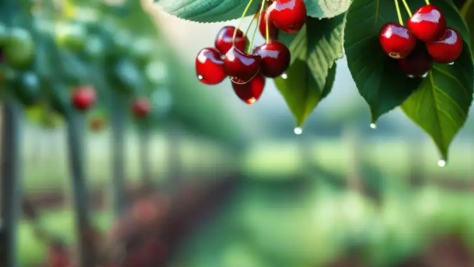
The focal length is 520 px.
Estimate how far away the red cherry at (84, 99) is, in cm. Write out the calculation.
Endpoints: (71, 98), (96, 98)
Actual span ≈ 10.8 cm
Span in the image = 96 − 71 = 25 px
Distance from the camera = focal length × actual span / span in the image = 520 × 10.8 / 25 = 224.6 cm
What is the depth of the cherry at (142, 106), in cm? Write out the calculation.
Endpoints: (141, 97), (141, 118)
Actual span ≈ 12.4 cm
Span in the image = 118 − 97 = 21 px
Distance from the camera = focal length × actual span / span in the image = 520 × 12.4 / 21 = 307.0 cm
